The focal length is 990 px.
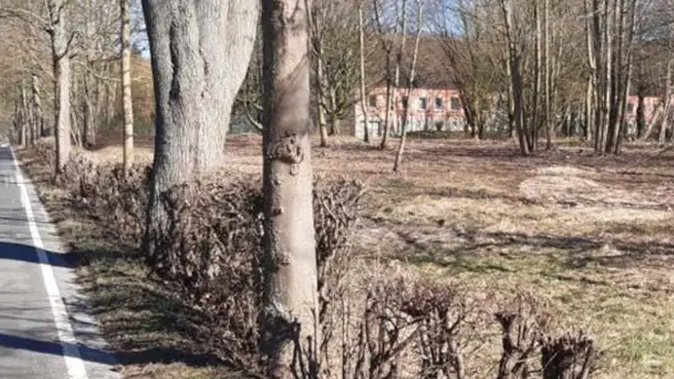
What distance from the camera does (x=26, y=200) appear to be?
23.5 m

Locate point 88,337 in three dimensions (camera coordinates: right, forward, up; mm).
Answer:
(-2047, 8187, -1221)

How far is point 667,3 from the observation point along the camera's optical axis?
12.4 m

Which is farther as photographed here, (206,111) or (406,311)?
(206,111)

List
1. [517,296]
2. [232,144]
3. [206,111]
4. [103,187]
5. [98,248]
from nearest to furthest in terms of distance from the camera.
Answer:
[517,296]
[206,111]
[98,248]
[103,187]
[232,144]

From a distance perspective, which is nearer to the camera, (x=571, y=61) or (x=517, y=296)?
(x=517, y=296)

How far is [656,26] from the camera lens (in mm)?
19996

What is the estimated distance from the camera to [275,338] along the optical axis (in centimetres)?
620

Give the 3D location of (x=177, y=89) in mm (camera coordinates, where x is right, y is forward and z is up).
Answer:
(-1805, 11295, 1138)

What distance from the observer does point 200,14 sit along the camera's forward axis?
11.3 m

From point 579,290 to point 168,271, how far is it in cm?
459

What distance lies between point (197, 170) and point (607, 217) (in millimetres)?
8320

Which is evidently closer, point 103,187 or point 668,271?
point 668,271

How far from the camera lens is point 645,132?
48.8 m

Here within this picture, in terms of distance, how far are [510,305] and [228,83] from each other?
24.4ft

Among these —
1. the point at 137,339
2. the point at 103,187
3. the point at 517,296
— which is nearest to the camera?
the point at 517,296

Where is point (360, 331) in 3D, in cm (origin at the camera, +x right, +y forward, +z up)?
(13, 536, -78)

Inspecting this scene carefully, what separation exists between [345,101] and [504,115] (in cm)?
1745

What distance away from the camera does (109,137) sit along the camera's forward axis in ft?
176

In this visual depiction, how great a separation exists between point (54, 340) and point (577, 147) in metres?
31.5

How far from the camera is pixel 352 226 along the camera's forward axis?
7.01 metres

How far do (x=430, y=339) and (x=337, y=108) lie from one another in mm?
41407

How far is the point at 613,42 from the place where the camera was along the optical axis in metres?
33.6
